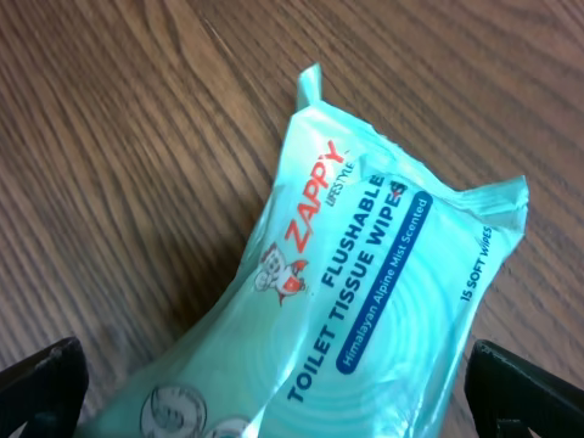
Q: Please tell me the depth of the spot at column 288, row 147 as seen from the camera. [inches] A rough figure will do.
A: 4 inches
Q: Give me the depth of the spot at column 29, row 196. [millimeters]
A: 117 millimeters
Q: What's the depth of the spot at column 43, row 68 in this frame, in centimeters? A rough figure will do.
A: 13 centimeters
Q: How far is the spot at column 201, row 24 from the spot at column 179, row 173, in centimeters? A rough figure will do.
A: 6 centimeters
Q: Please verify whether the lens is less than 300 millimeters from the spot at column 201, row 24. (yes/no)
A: yes
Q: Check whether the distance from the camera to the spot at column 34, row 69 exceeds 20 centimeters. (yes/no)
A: no
